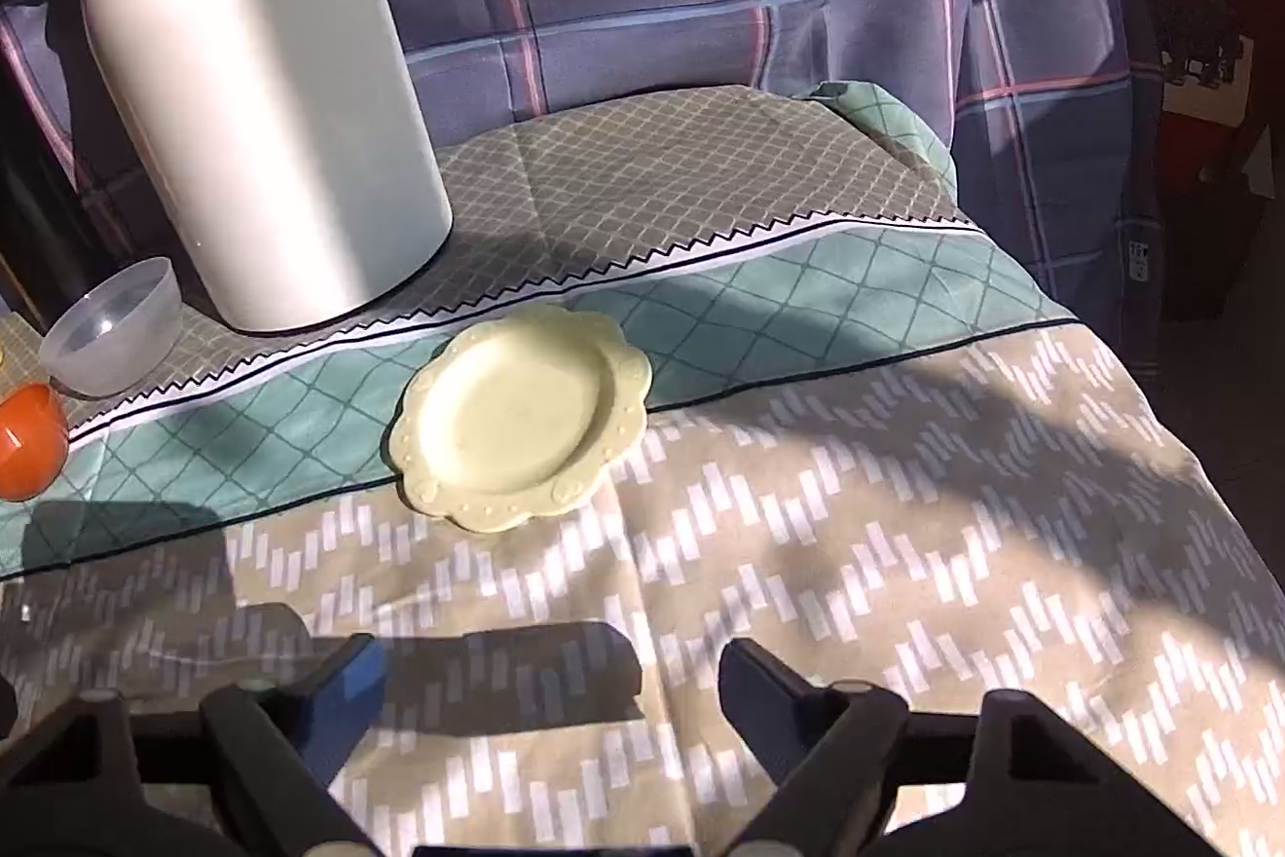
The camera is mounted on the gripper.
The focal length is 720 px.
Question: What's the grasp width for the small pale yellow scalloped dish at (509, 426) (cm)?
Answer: Roughly 10.1cm.

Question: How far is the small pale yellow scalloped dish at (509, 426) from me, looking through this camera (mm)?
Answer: Roughly 262mm.

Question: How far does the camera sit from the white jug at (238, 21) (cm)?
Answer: Roughly 24.6cm.

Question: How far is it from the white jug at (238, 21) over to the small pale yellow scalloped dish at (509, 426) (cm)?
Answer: Roughly 21.5cm.

